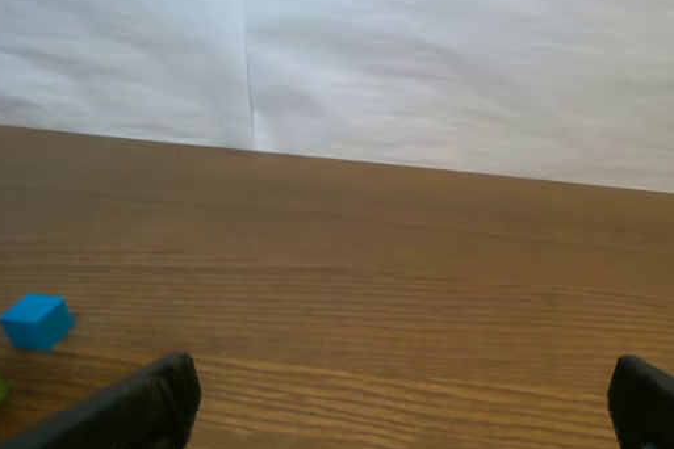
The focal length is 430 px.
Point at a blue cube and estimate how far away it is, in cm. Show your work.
Pixel: (38, 320)
Endpoints: (21, 300), (54, 343)
Size in pixels = √((54 − 21)² + (343 − 300)²) = 54 px
Real size ≈ 3.8 cm
Depth = focal length × real size ÷ size in pixels = 430 × 3.8 ÷ 54 = 30.3 cm
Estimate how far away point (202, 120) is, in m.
0.620
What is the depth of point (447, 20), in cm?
53.5
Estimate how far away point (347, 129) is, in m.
0.617
